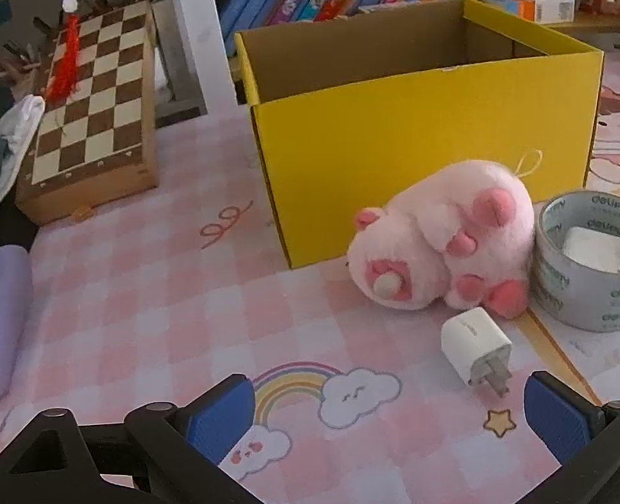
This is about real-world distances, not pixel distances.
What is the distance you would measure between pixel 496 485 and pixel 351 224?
0.184m

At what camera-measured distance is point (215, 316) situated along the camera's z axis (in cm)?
30.5

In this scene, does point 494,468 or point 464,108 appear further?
point 464,108

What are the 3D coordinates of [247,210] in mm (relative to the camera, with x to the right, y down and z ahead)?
(-52, -34, 392)

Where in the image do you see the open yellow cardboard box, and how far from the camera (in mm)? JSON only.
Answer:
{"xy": [422, 141], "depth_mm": 281}

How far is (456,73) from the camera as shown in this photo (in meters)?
0.257

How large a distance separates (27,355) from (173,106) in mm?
431

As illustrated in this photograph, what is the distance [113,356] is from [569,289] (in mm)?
281

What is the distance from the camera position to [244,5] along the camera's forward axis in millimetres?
589

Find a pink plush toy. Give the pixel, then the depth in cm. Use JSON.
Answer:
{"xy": [442, 238], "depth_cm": 23.8}

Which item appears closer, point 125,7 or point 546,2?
point 125,7

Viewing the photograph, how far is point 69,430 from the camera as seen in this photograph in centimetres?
8.4

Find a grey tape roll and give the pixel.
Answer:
(599,261)

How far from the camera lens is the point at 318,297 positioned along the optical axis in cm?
30.2

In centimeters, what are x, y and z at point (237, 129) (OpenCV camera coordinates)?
(-8.4, -13.6, 52.2)

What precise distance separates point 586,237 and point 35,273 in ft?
1.437

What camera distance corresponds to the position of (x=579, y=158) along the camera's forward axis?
0.316 meters

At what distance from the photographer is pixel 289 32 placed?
42.3cm

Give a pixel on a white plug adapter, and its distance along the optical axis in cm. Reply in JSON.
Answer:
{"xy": [477, 345], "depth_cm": 21.8}

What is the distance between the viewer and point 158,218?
0.409 meters

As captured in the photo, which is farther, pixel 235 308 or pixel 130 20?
pixel 130 20
